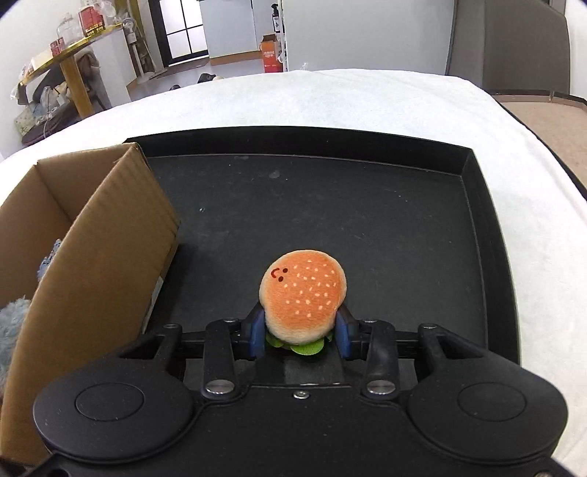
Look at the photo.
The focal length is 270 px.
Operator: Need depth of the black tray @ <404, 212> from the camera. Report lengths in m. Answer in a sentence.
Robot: In this image, the depth of the black tray @ <404, 212> is roughly 0.214 m.
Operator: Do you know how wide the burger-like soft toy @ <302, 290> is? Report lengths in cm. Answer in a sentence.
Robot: To grasp the burger-like soft toy @ <302, 290>, the gripper must open about 3.8 cm.
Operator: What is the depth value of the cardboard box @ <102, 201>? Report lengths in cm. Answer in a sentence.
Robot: The estimated depth of the cardboard box @ <102, 201> from the camera is 11.9 cm.
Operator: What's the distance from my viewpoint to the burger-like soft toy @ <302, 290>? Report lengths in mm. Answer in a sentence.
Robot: In this image, the depth of the burger-like soft toy @ <302, 290> is roughly 122 mm.
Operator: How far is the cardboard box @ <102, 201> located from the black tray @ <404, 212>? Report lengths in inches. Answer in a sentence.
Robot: The distance from the cardboard box @ <102, 201> to the black tray @ <404, 212> is 8.4 in.
